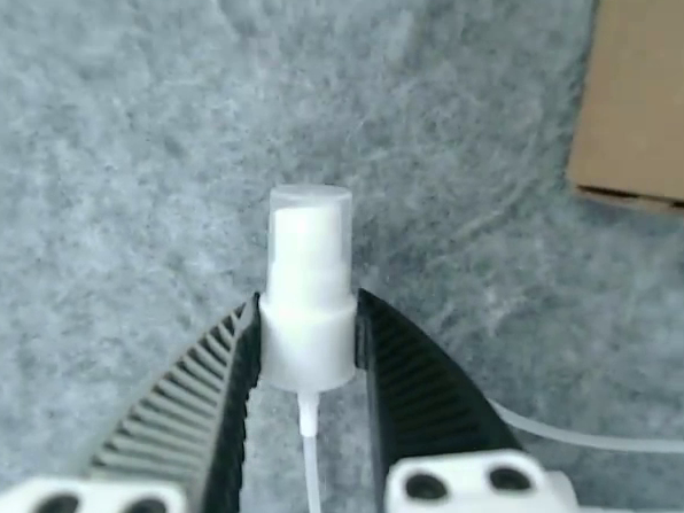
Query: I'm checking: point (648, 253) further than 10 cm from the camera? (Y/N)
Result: Y.
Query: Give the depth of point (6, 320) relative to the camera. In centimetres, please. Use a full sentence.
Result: The estimated depth of point (6, 320) from the camera is 13.9 cm.
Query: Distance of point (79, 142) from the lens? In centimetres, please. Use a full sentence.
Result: The range from the camera to point (79, 142) is 13.1 cm.
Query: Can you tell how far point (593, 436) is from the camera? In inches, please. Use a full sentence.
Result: In this image, the depth of point (593, 436) is roughly 5.9 in.
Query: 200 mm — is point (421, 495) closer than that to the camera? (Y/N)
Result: Y.
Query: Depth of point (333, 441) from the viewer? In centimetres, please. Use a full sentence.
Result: Point (333, 441) appears at a camera distance of 14.7 cm.
